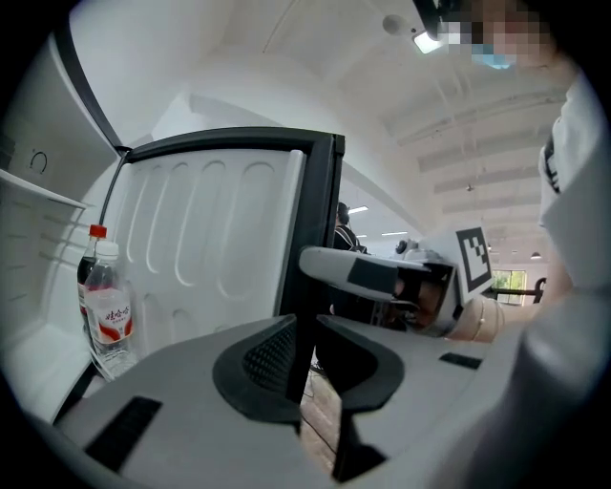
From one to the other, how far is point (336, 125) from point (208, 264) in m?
1.874

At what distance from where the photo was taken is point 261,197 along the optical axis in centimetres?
12.1

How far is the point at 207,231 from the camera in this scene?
120mm

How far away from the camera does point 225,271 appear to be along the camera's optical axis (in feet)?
0.381

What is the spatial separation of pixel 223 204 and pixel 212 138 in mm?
87

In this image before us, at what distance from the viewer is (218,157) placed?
0.411ft

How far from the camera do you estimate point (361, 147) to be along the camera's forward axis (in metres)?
1.564

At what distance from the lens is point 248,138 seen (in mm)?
123

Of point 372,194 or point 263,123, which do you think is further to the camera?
point 372,194

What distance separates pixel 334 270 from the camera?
101 millimetres

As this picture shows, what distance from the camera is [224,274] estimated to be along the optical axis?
0.116 metres

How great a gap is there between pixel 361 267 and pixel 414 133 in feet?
9.894

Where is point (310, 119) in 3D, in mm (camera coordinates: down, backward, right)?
(-1213, -1165, 59)

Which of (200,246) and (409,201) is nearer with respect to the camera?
(200,246)

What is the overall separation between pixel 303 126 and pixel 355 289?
151.9 centimetres

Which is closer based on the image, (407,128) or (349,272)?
(349,272)

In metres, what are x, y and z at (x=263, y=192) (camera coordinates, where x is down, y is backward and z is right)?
(-0.045, -0.121, -0.037)
